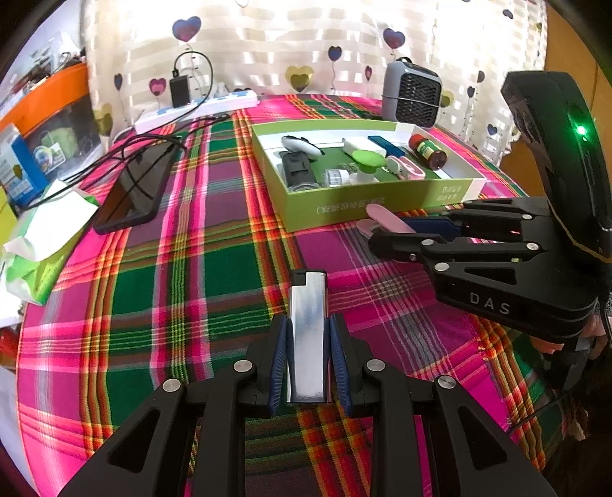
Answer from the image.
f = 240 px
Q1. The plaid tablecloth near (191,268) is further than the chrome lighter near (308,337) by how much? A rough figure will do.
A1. Roughly 3 cm

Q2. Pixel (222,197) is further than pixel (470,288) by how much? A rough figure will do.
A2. Roughly 11 cm

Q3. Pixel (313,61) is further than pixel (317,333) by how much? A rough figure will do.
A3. Roughly 30 cm

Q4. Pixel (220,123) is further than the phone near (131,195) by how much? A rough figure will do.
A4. Roughly 14 cm

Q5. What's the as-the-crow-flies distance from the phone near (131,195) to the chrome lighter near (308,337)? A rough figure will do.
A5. Roughly 22 cm

